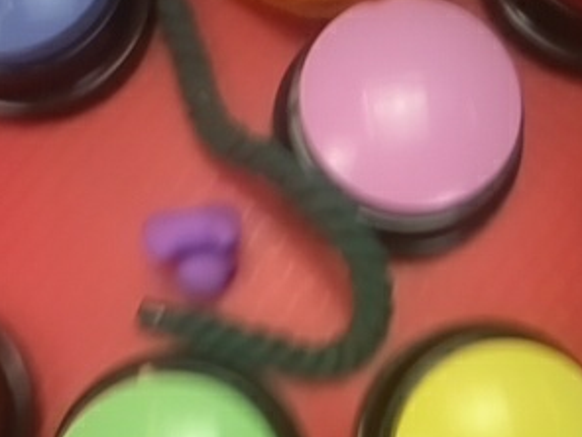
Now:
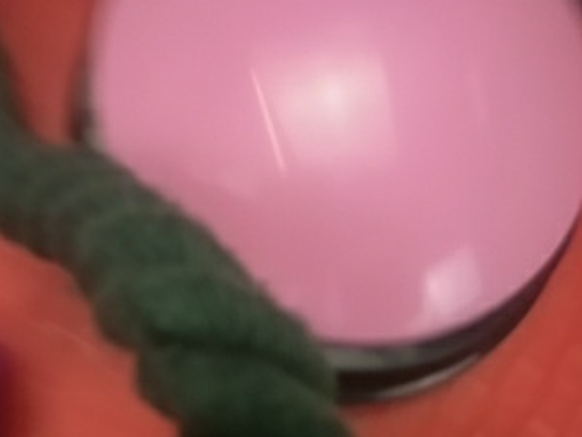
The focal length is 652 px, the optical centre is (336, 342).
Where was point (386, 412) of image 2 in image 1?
[415, 268]
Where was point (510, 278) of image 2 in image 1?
[470, 190]
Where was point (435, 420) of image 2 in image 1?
[440, 276]
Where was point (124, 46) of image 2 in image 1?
[315, 80]
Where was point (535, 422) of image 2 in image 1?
[495, 284]
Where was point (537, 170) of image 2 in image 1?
[488, 144]
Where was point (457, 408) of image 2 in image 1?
[452, 271]
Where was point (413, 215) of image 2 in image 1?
[429, 159]
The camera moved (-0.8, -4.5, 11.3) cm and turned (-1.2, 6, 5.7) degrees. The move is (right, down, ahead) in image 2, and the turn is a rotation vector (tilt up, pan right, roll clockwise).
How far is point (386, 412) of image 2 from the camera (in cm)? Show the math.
Match in image 1: (415, 268)
Lens distortion: small
With the camera's turn undone = (415, 268) rotated by (1.2, -6, -5.7) degrees = (338, 251)
Disparity in y = 251 − 412 = -161 px
Pixels from centre = 251 − 342 = -91 px
Depth = (focal length × move down − pixels from centre × move ahead) ÷ disparity = (652 × (-4.5) − (-91) × 11.3) ÷ (-161) = (-2934 − (-1028.3)) ÷ (-161) = -1905.7 ÷ (-161) = 11.8 cm
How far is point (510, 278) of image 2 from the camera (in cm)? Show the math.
Match in image 1: (470, 190)
Lens distortion: small
With the camera's turn undone = (470, 190) rotated by (1.2, -6, -5.7) degrees = (385, 169)
Disparity in x = 385 − 510 = -125 px
Pixels from centre = 385 − 336 = 49 px
Depth = (focal length × move right − pixels from centre × move ahead) ÷ disparity = (652 × (-0.8) − 49 × 11.3) ÷ (-125) = (-521.6 − 553.7) ÷ (-125) = -1075.3 ÷ (-125) = 8.6 cm
